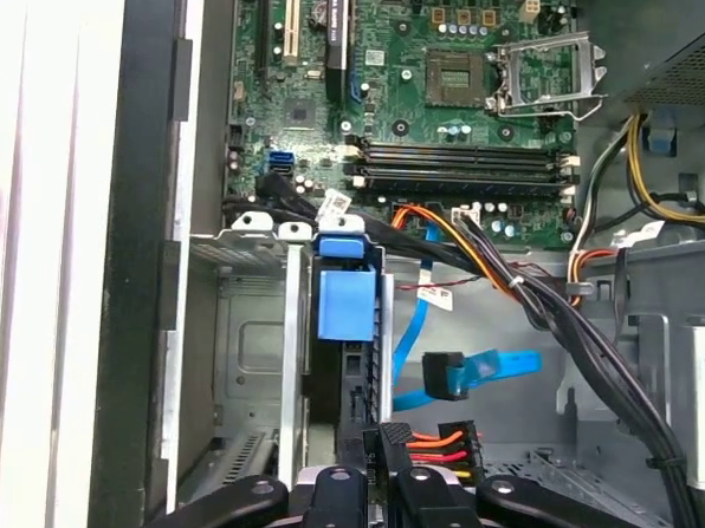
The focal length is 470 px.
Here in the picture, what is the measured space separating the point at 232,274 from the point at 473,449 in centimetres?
20.7

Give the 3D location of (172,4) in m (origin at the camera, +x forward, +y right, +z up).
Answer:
(0.168, -0.066, 0.095)

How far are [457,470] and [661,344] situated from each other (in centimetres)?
14.3

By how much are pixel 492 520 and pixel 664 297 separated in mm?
190

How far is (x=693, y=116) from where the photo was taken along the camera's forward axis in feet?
1.085

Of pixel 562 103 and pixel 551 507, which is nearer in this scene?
pixel 551 507

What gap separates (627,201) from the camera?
344mm

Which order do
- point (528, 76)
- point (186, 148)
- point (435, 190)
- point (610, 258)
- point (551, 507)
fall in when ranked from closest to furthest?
1. point (551, 507)
2. point (186, 148)
3. point (610, 258)
4. point (435, 190)
5. point (528, 76)

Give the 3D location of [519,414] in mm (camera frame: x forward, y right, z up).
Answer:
(334, 119, -107)

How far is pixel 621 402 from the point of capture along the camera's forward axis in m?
0.214

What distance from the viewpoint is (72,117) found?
0.338 m

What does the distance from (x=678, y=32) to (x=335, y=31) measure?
0.183 metres

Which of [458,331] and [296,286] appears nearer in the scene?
[296,286]

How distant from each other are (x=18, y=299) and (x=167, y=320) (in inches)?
9.30

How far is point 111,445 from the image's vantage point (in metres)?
0.153

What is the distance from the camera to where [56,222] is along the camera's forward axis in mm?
331

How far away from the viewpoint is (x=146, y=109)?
164mm

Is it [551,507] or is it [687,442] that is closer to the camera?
[551,507]

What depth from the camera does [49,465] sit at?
0.317 meters

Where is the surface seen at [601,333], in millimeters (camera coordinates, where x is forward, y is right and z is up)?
(250, 132, -37)

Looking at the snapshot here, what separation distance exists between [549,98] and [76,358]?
1.231ft

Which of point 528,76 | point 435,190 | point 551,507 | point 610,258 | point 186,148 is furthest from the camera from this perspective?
point 528,76

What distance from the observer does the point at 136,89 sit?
164mm
